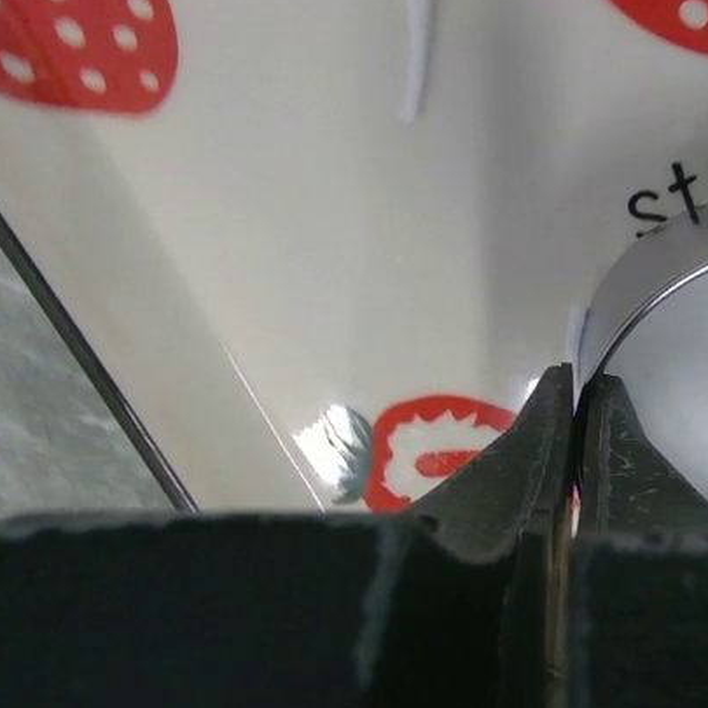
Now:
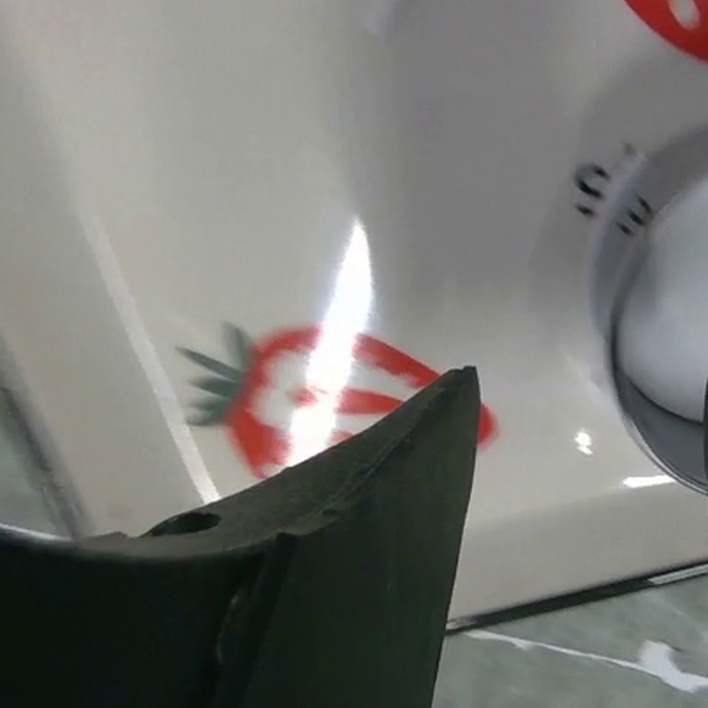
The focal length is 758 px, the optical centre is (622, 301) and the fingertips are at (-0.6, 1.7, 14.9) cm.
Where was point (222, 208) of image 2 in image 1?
[320, 306]
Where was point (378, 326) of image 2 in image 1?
[471, 387]
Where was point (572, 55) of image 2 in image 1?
[596, 90]
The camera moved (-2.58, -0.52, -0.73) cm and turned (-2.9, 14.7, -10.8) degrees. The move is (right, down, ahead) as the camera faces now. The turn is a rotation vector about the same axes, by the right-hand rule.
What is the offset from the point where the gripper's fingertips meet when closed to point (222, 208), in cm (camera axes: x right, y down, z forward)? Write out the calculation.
Match in image 1: (320, 306)
Lens distortion: small
With the camera's turn undone = (320, 306) rotated by (2.9, -14.7, 10.8) degrees = (72, 179)
Parallax in x = 72 - 222 = -150 px
Pixels from centre = 72 - 622 = -550 px
Depth = (focal length × move right - pixels from centre × move ahead) / parallax = (758 × (-2.58) - (-550) × (-0.73)) / (-150) = (-1955.64 - 401.5) / (-150) = -2357.14 / (-150) = 15.7 cm
Right of the camera = (x - centre x) × depth / focal length = (222 - 622) × 15.7 / 758 = -8.3 cm
Down from the camera = (y - centre y) × depth / focal length = (208 - 301) × 15.7 / 758 = -1.9 cm
Offset = (right, down, depth) - fingertips = (-8.3, -1.9, 15.7) - (-0.6, 1.7, 14.9) = (-7.7, -3.6, 0.8) cm
Would the fingertips close on that exact spot? no
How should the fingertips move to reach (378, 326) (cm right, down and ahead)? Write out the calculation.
Match in image 1: (471, 387)
Lens distortion: small
With the camera's turn undone = (471, 387) rotated by (2.9, -14.7, 10.8) degrees = (243, 303)
Parallax in x = 243 - 378 = -135 px
Pixels from centre = 243 - 622 = -379 px
Depth = (focal length × move right - pixels from centre × move ahead) / parallax = (758 × (-2.58) - (-379) × (-0.73)) / (-135) = (-1955.64 - 276.67) / (-135) = -2232.31 / (-135) = 16.5 cm
Right of the camera = (x - centre x) × depth / focal length = (378 - 622) × 16.5 / 758 = -5.3 cm
Down from the camera = (y - centre y) × depth / focal length = (326 - 301) × 16.5 / 758 = 0.5 cm
Offset = (right, down, depth) - fingertips = (-5.3, 0.5, 16.5) - (-0.6, 1.7, 14.9) = (-4.7, -1.2, 1.6) cm
Would the fingertips close on that exact spot? no
